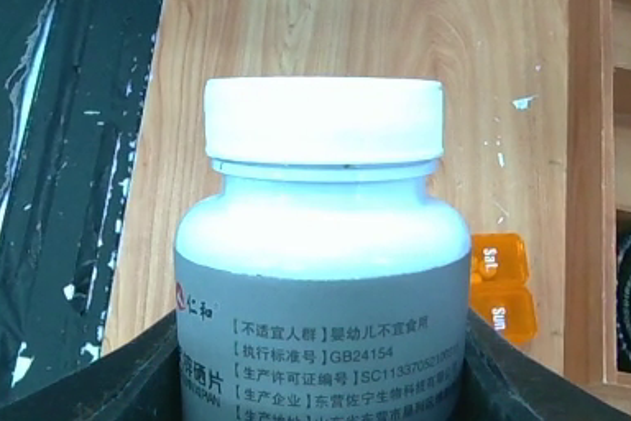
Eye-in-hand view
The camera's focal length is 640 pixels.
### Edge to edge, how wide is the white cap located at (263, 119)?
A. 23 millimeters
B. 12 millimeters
B. 12 millimeters

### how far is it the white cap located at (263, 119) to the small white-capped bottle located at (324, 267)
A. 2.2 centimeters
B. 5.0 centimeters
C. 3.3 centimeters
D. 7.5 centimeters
A. 2.2 centimeters

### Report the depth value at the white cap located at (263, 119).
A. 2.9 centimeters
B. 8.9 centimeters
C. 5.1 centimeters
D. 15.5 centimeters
B. 8.9 centimeters

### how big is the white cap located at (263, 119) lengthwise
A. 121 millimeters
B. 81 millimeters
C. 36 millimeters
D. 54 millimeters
C. 36 millimeters

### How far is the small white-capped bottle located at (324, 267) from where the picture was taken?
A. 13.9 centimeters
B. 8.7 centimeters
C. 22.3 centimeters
B. 8.7 centimeters

